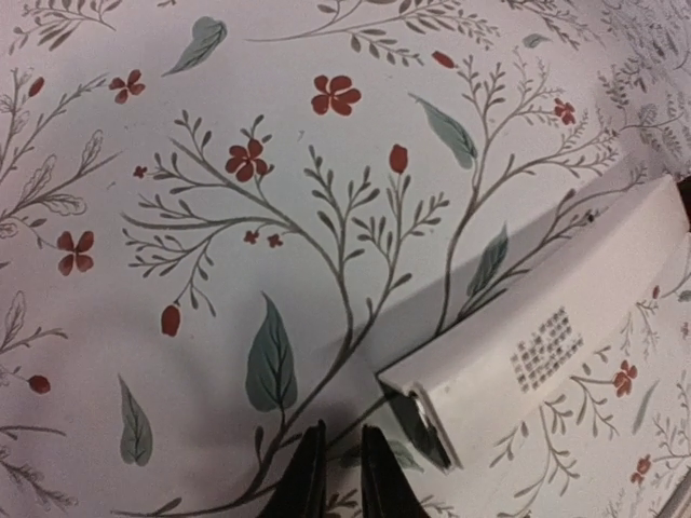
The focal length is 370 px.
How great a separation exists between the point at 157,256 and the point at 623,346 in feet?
0.60

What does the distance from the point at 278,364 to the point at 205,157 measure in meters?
0.06

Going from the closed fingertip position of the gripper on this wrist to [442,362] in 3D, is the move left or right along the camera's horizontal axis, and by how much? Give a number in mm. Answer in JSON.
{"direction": "right", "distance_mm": 23}

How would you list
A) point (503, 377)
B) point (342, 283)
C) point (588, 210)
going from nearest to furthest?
1. point (503, 377)
2. point (342, 283)
3. point (588, 210)

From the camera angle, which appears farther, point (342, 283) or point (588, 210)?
point (588, 210)

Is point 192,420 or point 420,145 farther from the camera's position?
point 420,145

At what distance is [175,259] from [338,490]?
0.08 meters

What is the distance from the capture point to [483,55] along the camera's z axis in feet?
0.42

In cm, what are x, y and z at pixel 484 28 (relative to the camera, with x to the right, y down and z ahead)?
(6.1, -9.8, 13.1)

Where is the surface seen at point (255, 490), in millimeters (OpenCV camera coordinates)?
(-25, 68, 90)

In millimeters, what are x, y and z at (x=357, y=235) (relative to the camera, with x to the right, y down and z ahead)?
(4, -5, 106)

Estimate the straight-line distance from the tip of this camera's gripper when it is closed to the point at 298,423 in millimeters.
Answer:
14

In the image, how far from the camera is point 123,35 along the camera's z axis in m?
0.10

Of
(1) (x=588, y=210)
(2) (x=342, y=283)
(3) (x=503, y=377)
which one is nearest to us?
(3) (x=503, y=377)

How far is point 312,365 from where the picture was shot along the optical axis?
99mm

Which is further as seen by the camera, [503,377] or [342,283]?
[342,283]

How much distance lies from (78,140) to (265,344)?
0.09 metres

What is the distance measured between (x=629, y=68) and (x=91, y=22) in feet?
0.92

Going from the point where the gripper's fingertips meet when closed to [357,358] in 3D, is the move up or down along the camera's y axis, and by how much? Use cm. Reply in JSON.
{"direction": "up", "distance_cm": 2.2}

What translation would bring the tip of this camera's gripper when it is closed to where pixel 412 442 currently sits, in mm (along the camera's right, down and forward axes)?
(21, 6, 7)

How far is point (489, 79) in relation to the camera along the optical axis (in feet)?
0.41

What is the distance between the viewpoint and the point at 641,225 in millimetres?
105

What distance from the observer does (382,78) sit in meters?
0.12

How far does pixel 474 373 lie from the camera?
0.266ft

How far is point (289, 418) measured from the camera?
95mm

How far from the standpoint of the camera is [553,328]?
8.9cm

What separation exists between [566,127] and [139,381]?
183 millimetres
